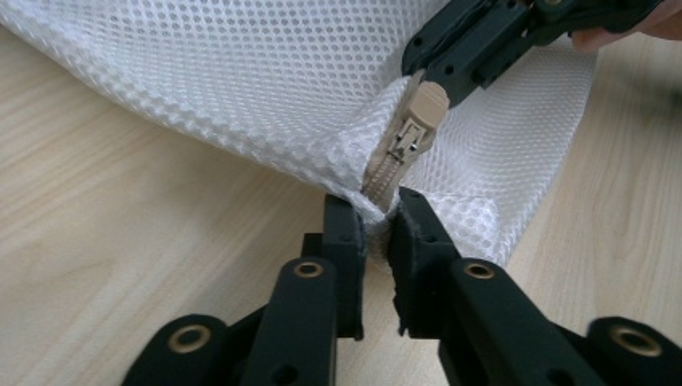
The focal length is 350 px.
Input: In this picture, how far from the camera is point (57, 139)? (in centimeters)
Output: 13.3
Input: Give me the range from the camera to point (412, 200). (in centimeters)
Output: 9.2
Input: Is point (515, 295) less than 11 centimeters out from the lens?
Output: Yes
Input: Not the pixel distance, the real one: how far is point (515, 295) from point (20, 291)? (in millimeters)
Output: 139
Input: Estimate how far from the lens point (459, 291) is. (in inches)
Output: 2.4
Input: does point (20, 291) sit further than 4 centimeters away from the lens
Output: Yes
